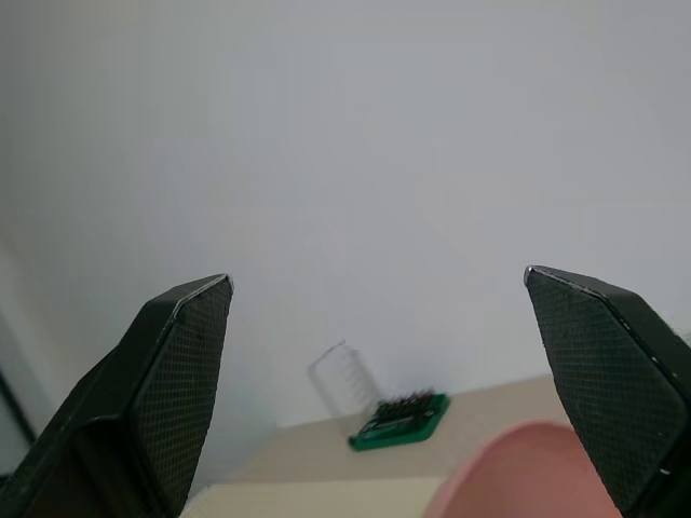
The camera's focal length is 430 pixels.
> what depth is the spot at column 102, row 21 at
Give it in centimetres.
I'd estimate 84.6 cm.
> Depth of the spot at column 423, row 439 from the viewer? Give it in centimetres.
The depth is 61.7 cm.
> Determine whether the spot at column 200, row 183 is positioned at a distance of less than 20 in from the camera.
no
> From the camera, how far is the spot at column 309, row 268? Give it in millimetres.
Maybe 792 mm.
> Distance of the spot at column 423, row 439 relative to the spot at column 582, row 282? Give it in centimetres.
Somewhere around 59.7 cm.
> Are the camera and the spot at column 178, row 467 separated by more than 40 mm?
yes
